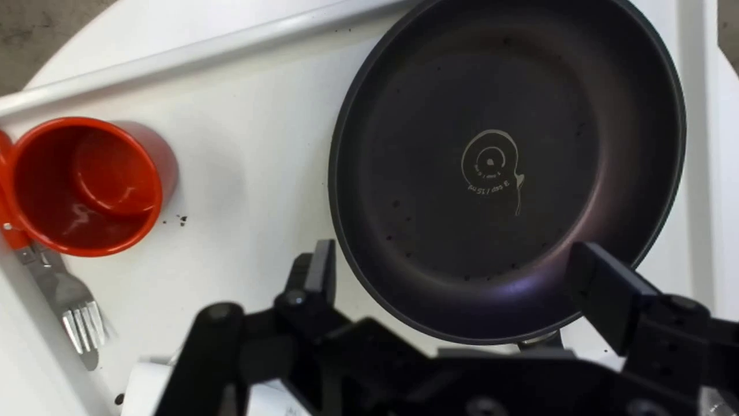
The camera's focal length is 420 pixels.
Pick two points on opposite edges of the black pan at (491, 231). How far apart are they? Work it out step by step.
True size: about 25.0 cm
Opposite edges: (329, 172), (681, 172)
Size in the image = 681 - 329 = 352 px
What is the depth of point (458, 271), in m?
0.415
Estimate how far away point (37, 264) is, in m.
0.349
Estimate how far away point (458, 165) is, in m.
0.385
